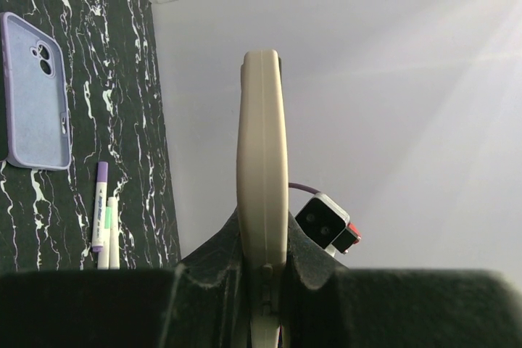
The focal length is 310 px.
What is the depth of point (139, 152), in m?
0.567
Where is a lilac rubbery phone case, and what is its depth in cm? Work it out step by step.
Pixel: (36, 99)
Edges: (33, 26), (39, 168)
Apparent size = √((39 - 33)² + (168 - 26)²) = 142 px
Physical size ≈ 15.2 cm
Depth = focal length × physical size / apparent size = 310 × 15.2 / 142 = 33.2 cm
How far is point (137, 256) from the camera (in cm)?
50.6
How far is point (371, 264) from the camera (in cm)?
72.6
